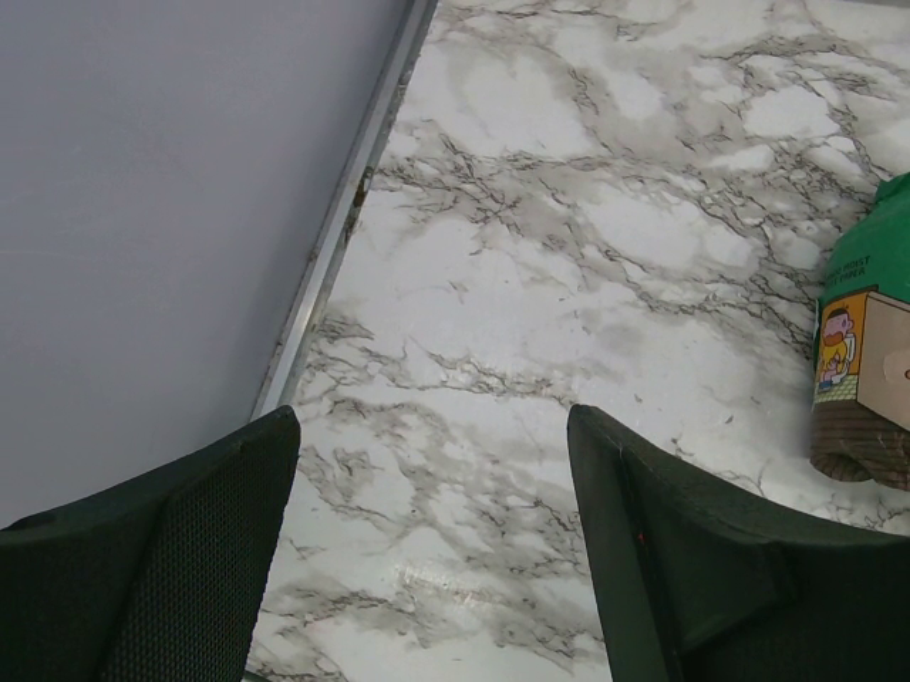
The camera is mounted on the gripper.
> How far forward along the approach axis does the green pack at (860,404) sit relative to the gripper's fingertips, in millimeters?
About 68 millimeters.
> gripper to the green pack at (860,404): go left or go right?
It's right for the green pack at (860,404).
